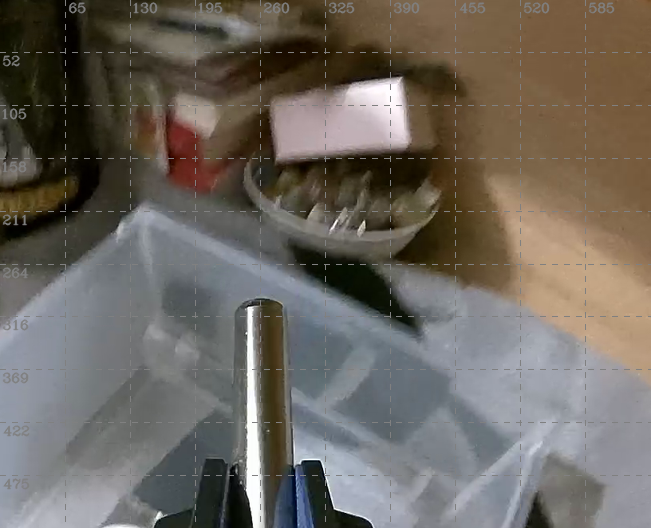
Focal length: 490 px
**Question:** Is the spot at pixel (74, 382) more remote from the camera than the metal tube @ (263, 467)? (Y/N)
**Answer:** Y.

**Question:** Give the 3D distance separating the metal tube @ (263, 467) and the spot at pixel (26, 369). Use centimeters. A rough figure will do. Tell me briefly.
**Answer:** Best guess: 9 centimetres.

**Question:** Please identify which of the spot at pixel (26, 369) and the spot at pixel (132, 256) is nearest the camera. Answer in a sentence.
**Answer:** That would be the spot at pixel (26, 369).

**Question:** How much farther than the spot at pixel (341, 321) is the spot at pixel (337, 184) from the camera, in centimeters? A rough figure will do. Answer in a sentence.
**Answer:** It's 10 centimetres deeper.

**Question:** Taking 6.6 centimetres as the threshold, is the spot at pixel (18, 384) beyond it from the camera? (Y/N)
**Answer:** Y.

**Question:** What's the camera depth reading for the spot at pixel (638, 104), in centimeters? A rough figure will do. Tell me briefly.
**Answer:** Looks like 22 centimetres.

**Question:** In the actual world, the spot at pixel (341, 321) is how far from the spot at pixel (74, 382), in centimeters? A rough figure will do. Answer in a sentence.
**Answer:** My estimate is 11 centimetres.

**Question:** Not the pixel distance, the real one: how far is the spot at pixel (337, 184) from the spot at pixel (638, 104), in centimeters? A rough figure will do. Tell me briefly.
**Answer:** roughly 18 centimetres

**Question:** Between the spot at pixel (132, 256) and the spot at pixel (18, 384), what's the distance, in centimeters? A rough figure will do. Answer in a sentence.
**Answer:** My estimate is 6 centimetres.

